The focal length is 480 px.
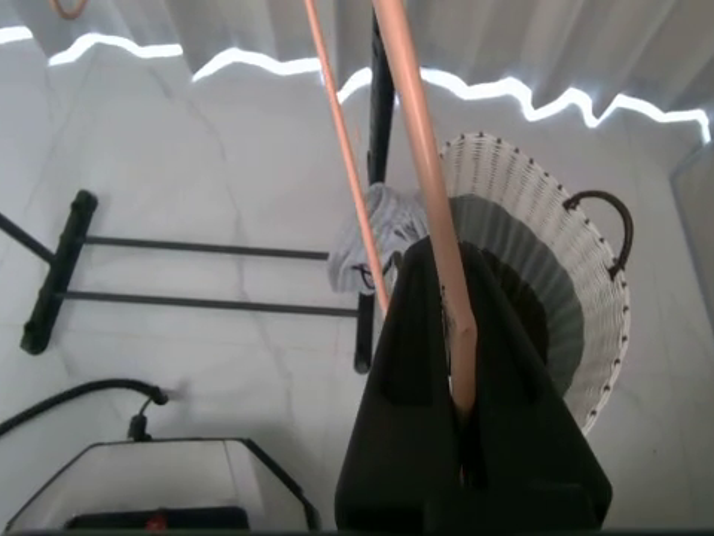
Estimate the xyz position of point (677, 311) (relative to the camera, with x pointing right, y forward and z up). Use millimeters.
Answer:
(829, 1167, -114)

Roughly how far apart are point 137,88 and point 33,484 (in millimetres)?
1030

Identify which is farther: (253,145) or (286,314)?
(253,145)

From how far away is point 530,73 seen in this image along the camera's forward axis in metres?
1.368

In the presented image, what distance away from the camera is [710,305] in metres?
1.166

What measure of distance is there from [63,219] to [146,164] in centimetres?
24.0

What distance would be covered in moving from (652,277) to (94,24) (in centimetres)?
169.9

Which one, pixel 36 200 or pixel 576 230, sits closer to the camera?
pixel 576 230

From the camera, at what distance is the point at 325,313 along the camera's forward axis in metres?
1.147

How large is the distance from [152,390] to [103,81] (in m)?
0.919

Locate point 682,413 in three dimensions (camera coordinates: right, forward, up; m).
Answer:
(0.772, 1.069, -0.346)

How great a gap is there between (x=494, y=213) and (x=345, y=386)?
498 mm

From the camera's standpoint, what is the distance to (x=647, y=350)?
1121 mm

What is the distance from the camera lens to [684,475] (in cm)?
101.4

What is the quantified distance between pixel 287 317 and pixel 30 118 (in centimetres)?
91.8

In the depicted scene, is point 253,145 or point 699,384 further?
point 253,145

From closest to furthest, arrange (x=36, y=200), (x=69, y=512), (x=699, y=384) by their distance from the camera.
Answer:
(x=69, y=512) < (x=699, y=384) < (x=36, y=200)

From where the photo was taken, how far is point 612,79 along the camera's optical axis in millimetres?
1305

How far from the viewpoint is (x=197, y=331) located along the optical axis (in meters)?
1.131

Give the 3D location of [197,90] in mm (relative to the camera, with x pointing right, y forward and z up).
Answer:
(-456, 1422, 511)

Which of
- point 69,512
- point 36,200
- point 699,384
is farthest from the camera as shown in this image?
point 36,200

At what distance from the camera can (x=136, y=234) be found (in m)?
1.236

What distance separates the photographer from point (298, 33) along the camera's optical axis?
4.450ft
